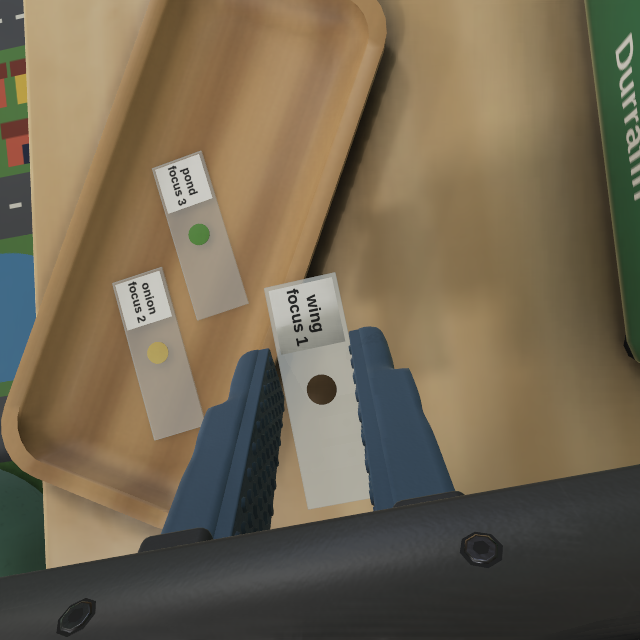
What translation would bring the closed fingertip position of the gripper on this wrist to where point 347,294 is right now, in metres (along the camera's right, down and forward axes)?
(0.014, -0.026, 0.059)

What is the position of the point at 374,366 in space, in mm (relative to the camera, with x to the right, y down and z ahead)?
(14, 12, 122)

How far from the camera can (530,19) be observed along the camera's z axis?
0.689 ft

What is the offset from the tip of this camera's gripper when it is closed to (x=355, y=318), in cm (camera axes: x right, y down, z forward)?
(1.7, -1.5, 5.8)

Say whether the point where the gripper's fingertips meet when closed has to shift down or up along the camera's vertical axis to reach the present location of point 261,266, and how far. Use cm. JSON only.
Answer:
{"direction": "up", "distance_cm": 3.9}

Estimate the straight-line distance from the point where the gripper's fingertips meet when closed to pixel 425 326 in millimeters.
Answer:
74

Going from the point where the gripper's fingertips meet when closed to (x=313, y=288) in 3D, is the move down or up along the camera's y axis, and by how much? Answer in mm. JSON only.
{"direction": "up", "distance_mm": 25}

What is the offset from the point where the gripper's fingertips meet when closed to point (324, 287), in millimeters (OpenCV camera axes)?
(3, -26, 5)

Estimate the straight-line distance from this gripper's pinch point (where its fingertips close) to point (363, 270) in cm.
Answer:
7.2

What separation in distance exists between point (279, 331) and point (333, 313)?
1.9 centimetres

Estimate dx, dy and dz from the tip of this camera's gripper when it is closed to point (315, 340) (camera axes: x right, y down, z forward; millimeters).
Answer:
(0, -8, 4)

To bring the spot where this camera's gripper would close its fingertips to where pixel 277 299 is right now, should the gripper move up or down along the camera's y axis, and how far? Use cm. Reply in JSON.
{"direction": "up", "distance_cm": 2.2}

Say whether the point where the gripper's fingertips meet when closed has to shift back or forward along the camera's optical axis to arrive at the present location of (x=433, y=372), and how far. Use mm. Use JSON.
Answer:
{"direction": "forward", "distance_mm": 53}

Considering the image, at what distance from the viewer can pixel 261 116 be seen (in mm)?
215

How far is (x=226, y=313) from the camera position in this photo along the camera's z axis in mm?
211

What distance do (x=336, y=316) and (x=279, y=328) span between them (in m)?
0.020

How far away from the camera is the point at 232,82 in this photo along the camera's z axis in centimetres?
21.8

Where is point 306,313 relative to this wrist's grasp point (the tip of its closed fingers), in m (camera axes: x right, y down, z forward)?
(-0.003, -0.017, 0.005)

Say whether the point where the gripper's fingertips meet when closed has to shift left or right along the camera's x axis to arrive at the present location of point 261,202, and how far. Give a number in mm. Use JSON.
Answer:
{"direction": "left", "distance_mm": 25}

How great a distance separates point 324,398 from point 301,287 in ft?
0.124
